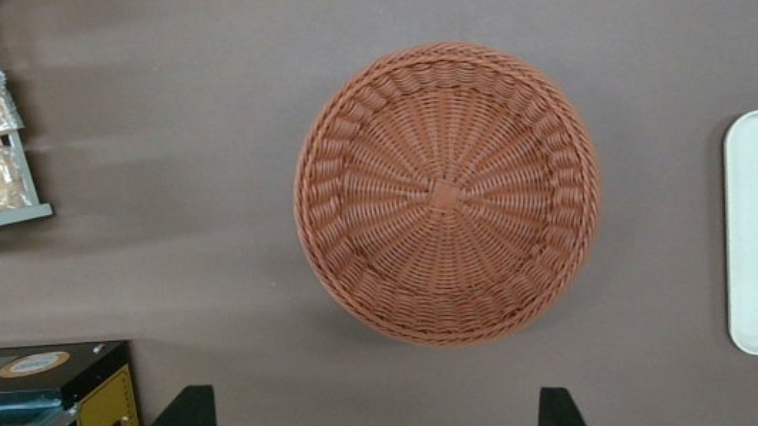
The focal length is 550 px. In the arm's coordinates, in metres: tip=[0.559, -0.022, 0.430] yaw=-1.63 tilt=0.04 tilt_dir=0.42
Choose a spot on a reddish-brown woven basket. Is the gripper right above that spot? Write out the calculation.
Reddish-brown woven basket: at (449, 178)
Going straight down, the gripper lands at: (416, 215)
Offset right in the image ≈ 0.035 m
Offset up in the image ≈ 0.038 m
Image right, in the arm's axes = (cos(yaw), sin(yaw)) = (cos(-1.63), sin(-1.63)) = (-0.059, -0.998)
Image up, in the arm's axes = (-sin(yaw), cos(yaw)) = (0.998, -0.059)
Move = offset right · image right + offset up · image up = 0.035 · (-0.059, -0.998) + 0.038 · (0.998, -0.059) = (0.036, -0.037) m
Goal = tip + move = (0.559, -0.022) + (0.036, -0.037) = (0.595, -0.059) m
Distance to move = √(0.036² + (-0.037)²) = 0.052 m
Lined up (within 0.02 m)? 0.052 ≥ 0.02, so no
